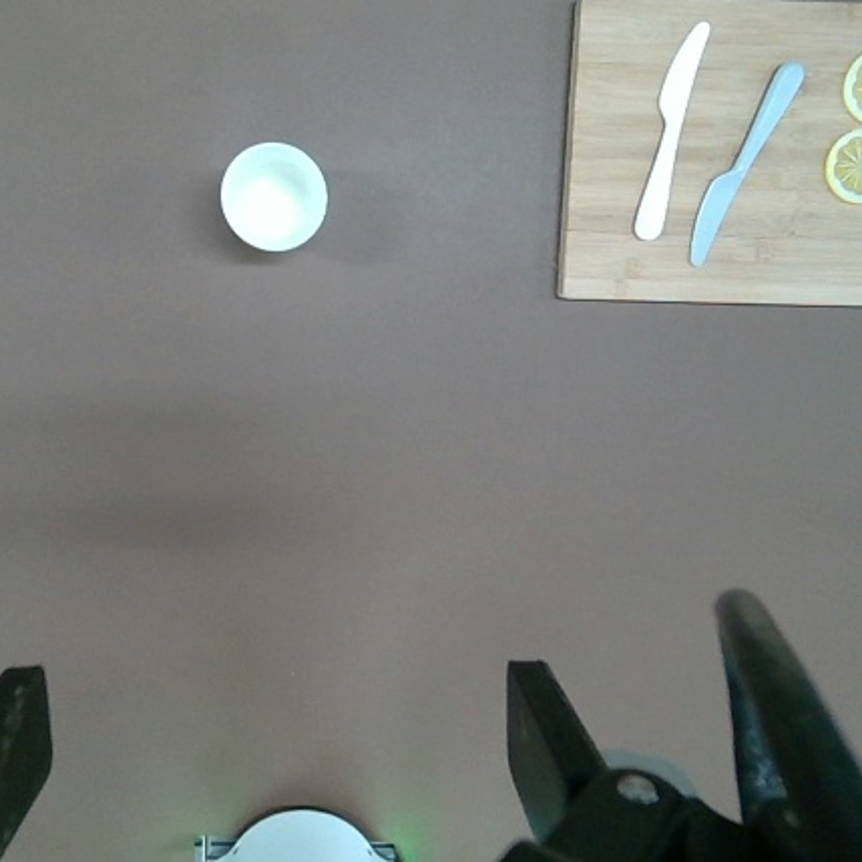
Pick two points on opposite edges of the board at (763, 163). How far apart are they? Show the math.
Real size ≈ 24.1 cm
Endpoints: (759, 302), (768, 1)
Size in pixels = √((768 − 759)² + (302 − 1)²) = 301 px
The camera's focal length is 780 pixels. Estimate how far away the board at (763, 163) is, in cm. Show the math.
Distance from the camera = focal length × real size / size in pixels = 780 × 24.1 / 301 = 62.5 cm
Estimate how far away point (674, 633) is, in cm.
70.8
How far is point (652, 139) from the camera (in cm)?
62.8
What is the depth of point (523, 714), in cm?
13.7
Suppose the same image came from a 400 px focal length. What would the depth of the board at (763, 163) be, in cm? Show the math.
Distance from the camera = focal length × real size / size in pixels = 400 × 24.1 / 301 = 32.0 cm
